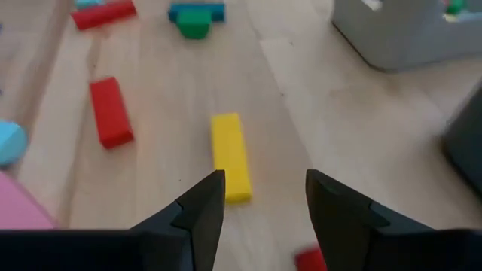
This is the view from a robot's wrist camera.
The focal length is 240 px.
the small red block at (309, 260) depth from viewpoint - 0.145 meters.
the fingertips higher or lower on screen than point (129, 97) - Lower.
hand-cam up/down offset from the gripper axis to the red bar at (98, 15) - Up 0.092 meters.
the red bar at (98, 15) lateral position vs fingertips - Left 0.192 meters.
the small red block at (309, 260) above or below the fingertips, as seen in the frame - Below.
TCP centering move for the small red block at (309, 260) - Right 0.030 meters and down 0.065 meters.
